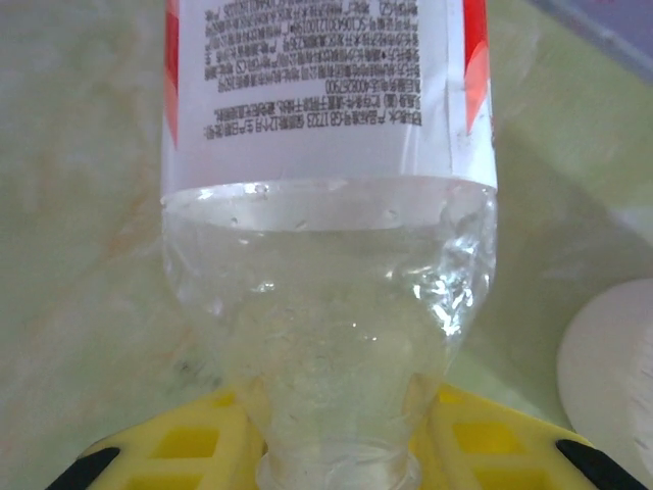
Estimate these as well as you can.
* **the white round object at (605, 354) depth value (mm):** 113
